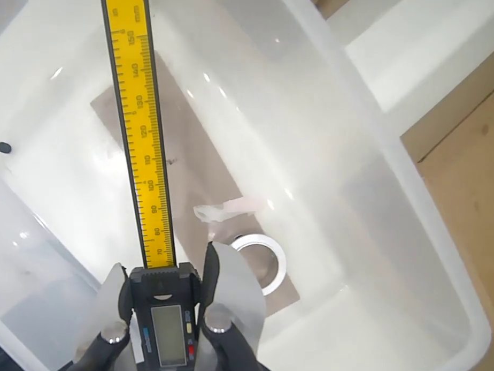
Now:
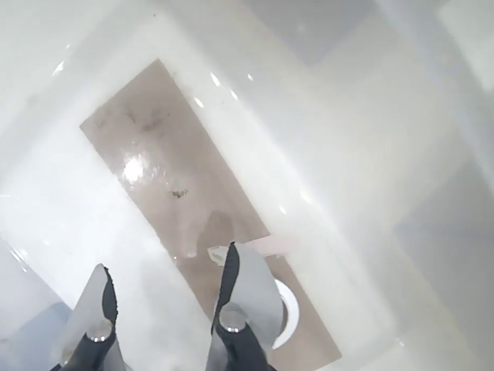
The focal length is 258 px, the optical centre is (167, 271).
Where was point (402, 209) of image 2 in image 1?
[346, 177]
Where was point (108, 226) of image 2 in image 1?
[111, 188]
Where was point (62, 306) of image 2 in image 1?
[68, 254]
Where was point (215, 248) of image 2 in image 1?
[199, 207]
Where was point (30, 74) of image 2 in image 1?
[49, 58]
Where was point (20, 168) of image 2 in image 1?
[37, 137]
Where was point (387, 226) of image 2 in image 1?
[335, 191]
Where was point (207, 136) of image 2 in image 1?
[193, 115]
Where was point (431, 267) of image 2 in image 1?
[370, 225]
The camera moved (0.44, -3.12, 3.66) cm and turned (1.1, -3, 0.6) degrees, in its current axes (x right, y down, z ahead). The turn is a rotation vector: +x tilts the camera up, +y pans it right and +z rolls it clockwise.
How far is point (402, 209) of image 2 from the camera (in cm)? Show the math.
Same point in image 1: (346, 177)
Lens distortion: too large to triangulate
Depth by eye ≈ 14.3 cm
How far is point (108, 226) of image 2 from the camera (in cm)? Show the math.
Same point in image 1: (111, 188)
Lens distortion: small
Corrected for the turn = (111, 188) rotated by (-1.1, 3, -0.6) degrees = (124, 195)
Shift in y = 195 − 226 = -31 px
Pixels from centre = 195 − 271 = -76 px
Depth = (focal length × move down − pixels from centre × move ahead) ÷ shift = (258 × (-3.12) − (-76) × 3.66) ÷ (-31) = (-804.96 − (-278.16)) ÷ (-31) = -526.8 ÷ (-31) = 17.0 cm
